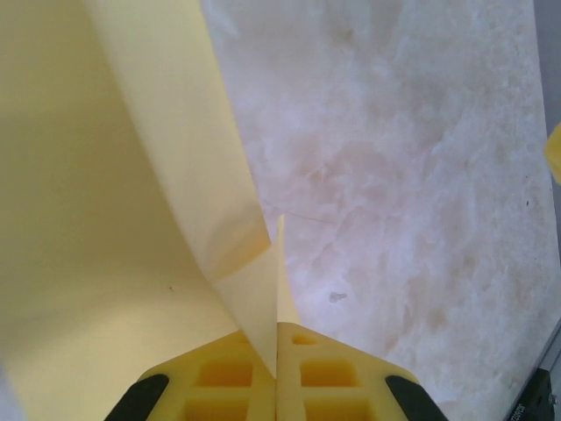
Camera distance of the point at [67, 106]?
[a] 0.112 m [b] 0.059 m
=> [a]
Need to know how much deeper the point at [352, 224] is than the point at [287, 40].
[a] 0.059 m [b] 0.015 m [c] 0.119 m [d] 0.029 m
=> [d]
Roughly how far is the point at [493, 86] from the point at [352, 224] in the actual scene?
[a] 0.257 m [b] 0.095 m [c] 0.156 m [d] 0.058 m
=> [a]
What margin of depth does the point at [499, 68] have over the point at [196, 288]?
[a] 0.054 m [b] 0.085 m [c] 0.209 m [d] 0.133 m
=> [c]
